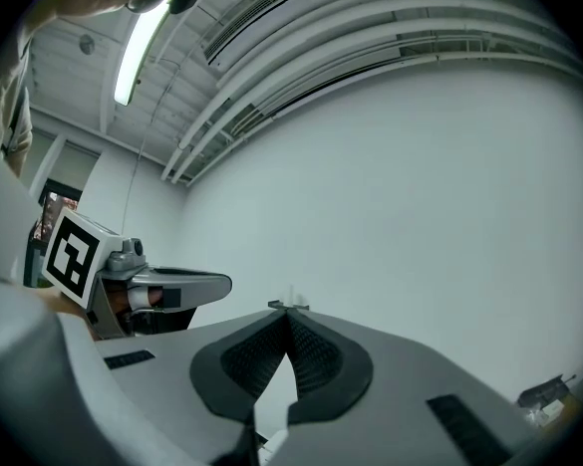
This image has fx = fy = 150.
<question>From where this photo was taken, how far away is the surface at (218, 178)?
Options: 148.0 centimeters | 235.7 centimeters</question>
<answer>148.0 centimeters</answer>
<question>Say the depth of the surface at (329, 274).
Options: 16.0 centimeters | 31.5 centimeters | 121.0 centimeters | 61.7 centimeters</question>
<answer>61.7 centimeters</answer>
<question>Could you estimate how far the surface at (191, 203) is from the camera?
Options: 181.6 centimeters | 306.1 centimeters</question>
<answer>181.6 centimeters</answer>
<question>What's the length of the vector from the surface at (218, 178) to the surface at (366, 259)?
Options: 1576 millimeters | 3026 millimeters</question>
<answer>1576 millimeters</answer>
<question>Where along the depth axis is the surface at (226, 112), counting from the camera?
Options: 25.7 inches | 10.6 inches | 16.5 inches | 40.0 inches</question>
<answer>40.0 inches</answer>
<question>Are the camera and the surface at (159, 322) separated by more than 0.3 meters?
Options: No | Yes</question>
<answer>No</answer>
